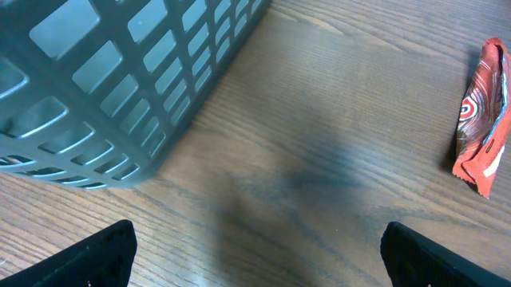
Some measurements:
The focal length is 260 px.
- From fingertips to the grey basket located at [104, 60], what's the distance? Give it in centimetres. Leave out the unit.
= 11.4
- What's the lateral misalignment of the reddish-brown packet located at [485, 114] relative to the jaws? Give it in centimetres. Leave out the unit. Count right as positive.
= +21.5
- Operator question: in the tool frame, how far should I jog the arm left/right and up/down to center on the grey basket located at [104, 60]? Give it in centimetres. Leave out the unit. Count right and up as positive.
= [-7.7, +5.3]
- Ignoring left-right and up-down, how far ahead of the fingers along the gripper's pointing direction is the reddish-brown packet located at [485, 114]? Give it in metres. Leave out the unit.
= 0.159
